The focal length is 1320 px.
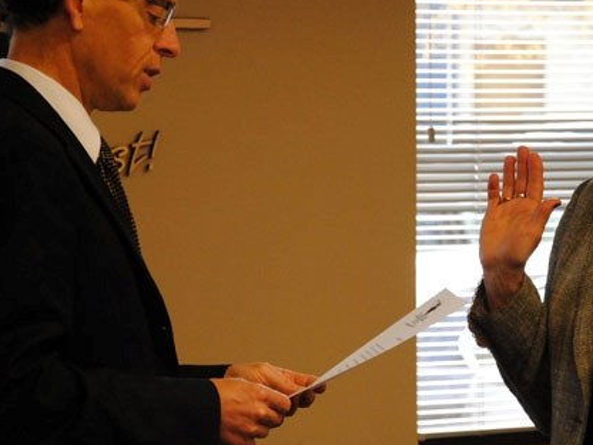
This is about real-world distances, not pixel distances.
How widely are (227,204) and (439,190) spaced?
0.69 m

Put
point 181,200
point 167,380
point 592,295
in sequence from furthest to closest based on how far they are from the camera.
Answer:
point 181,200, point 592,295, point 167,380

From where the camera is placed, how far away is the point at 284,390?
1.90m

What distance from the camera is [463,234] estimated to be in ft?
13.0

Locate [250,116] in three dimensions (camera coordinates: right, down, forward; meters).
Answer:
(-0.13, -0.29, 3.67)

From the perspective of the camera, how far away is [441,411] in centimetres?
397

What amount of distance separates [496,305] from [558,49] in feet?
6.44

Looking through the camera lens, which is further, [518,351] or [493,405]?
[493,405]

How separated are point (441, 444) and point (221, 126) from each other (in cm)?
117

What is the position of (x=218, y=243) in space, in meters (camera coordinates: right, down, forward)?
(-0.21, 0.06, 3.67)

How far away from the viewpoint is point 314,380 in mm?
2000

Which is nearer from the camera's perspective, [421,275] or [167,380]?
[167,380]

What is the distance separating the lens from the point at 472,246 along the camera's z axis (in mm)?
3972

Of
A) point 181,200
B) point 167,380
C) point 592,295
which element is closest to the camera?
point 167,380

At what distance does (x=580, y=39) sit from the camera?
159 inches

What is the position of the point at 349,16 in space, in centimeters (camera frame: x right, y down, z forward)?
(15, -58, 373)

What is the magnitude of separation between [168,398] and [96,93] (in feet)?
1.45

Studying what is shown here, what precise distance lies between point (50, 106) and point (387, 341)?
562mm

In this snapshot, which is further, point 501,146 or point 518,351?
point 501,146

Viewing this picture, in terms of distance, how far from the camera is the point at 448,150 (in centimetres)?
396

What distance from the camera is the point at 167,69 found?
3620 millimetres

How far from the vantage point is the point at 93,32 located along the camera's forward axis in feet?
5.98

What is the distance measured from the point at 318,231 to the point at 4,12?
1951 millimetres
